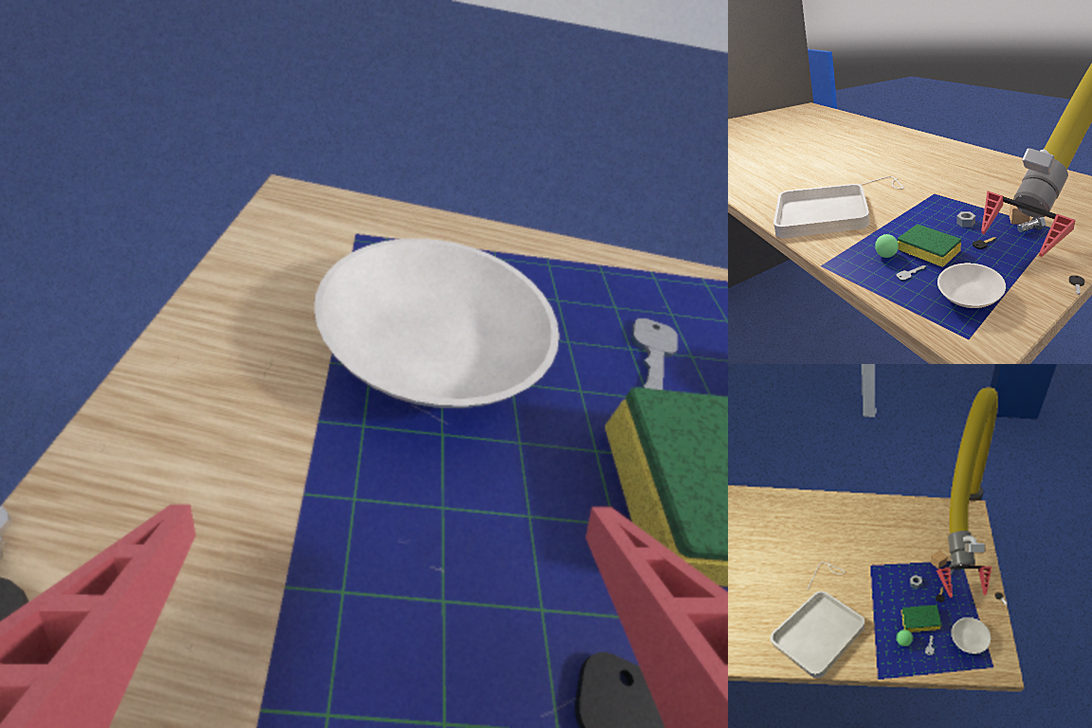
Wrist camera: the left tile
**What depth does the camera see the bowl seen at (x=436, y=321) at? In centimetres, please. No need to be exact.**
approximately 23 centimetres

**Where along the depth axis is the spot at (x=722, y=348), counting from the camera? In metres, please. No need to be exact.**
approximately 0.23 metres

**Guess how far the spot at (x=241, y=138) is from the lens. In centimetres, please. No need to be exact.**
approximately 194 centimetres

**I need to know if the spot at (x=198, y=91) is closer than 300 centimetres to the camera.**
yep

